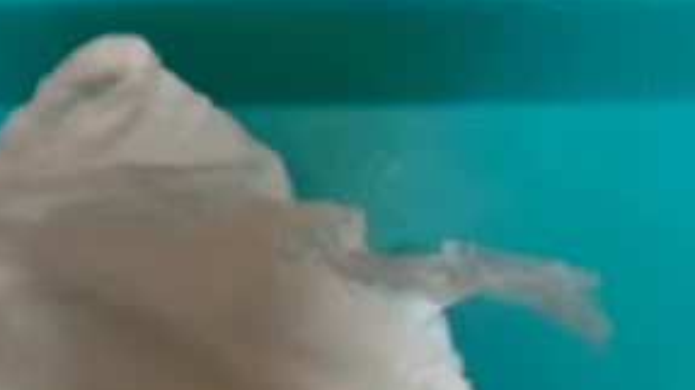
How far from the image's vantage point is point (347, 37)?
106 mm

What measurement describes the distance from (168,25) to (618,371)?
79mm

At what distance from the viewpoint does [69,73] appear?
91 millimetres

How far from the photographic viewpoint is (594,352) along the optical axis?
11.9cm

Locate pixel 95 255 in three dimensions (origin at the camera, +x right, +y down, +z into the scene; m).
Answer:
(-0.029, 0.007, 0.086)

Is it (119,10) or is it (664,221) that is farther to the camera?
(664,221)

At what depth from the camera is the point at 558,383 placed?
0.118 metres

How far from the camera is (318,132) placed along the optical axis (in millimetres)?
114

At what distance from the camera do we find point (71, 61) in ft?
0.300

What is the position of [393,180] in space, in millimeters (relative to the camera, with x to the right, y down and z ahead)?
(6, -2, 116)

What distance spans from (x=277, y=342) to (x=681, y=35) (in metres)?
0.070

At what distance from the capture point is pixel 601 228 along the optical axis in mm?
120

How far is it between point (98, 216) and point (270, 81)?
34mm

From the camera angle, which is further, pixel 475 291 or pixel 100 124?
pixel 475 291

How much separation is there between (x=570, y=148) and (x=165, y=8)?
0.197ft

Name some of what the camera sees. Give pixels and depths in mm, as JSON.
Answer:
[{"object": "crumpled white tissue", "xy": [144, 386], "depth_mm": 83}]

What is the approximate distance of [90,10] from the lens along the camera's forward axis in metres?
0.096
